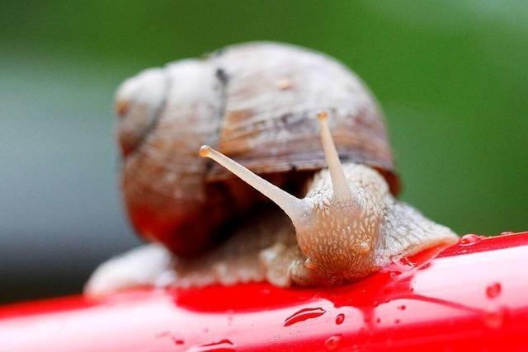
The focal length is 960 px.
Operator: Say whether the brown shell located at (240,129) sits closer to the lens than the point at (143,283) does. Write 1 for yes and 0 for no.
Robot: 1
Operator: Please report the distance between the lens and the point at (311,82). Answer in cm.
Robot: About 13.9 centimetres.
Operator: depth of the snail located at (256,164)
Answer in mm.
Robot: About 135 millimetres.
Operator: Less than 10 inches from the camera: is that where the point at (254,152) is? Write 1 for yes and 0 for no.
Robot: 1
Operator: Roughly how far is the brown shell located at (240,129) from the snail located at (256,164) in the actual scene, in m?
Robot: About 0.007 metres.
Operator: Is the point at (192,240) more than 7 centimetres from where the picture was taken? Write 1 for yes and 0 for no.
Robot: 1
